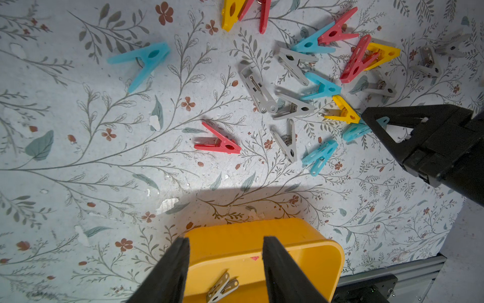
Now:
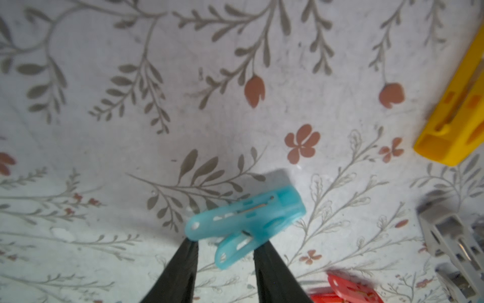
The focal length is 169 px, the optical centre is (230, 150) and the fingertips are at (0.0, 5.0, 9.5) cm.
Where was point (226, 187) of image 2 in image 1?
[127, 33]
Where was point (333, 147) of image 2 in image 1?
[181, 19]
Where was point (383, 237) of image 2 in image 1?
[228, 93]
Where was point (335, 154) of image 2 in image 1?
[183, 23]
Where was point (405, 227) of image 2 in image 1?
[238, 86]
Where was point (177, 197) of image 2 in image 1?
[98, 35]
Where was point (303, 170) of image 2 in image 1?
[169, 30]
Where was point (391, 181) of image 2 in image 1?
[218, 49]
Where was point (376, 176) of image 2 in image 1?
[209, 43]
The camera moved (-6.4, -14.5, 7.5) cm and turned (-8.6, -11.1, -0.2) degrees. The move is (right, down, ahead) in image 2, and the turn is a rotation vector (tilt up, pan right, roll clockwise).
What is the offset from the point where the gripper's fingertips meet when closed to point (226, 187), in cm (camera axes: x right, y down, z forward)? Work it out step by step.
Same point in image 1: (127, 33)
Lens distortion: small, but non-square pixels can throw off triangulation
Depth by eye ≈ 8.3 cm
Right of the camera = (x - centre x) * depth / focal length = (226 - 230) * 8.3 / 169 = -0.2 cm
Down from the camera = (y - centre y) * depth / focal length = (187 - 150) * 8.3 / 169 = 1.8 cm
Offset = (right, down, depth) - fingertips = (-0.2, 1.8, 8.3) - (0.0, 5.0, 9.5) = (-0.2, -3.2, -1.2) cm
Between the fingers? no
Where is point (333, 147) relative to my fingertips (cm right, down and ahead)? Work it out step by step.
Same point in image 1: (181, 19)
Lens distortion: small, but non-square pixels can throw off triangulation
Depth by eye ≈ 7.8 cm
Right of the camera = (x - centre x) * depth / focal length = (333 - 230) * 7.8 / 169 = 4.8 cm
Down from the camera = (y - centre y) * depth / focal length = (147 - 150) * 7.8 / 169 = -0.1 cm
Offset = (right, down, depth) - fingertips = (4.8, -0.1, 7.8) - (0.0, 5.0, 9.5) = (4.8, -5.1, -1.7) cm
Between the fingers? no
